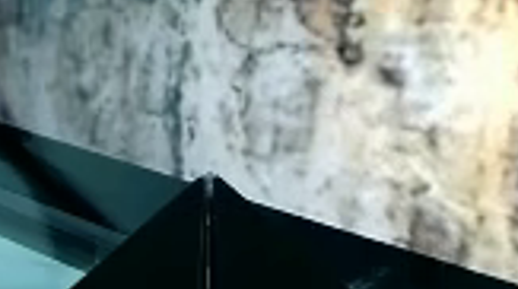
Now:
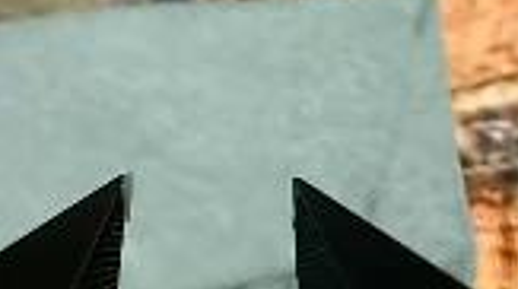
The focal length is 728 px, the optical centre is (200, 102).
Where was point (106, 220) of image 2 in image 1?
on the gripper
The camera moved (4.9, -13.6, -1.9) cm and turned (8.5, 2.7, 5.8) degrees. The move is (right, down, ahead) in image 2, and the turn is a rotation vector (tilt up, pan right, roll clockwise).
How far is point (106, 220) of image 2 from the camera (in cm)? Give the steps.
In image 1: it moves with the camera, so can't triangulate
Estimated depth ≈ 16.8 cm
